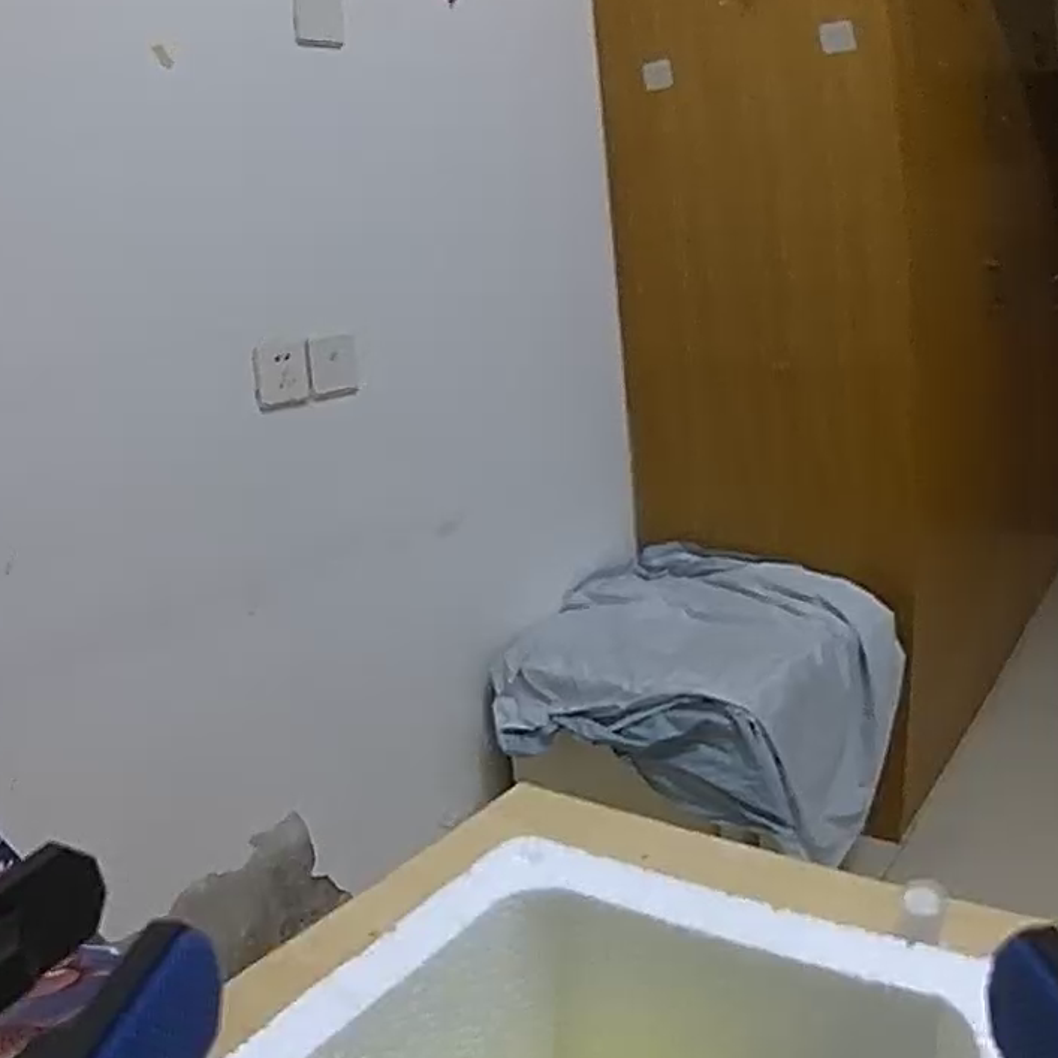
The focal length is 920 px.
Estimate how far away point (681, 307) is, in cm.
166.0
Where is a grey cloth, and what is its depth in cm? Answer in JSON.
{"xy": [747, 683], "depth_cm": 137.5}
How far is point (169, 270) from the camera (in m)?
0.973
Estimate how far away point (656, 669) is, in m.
1.452
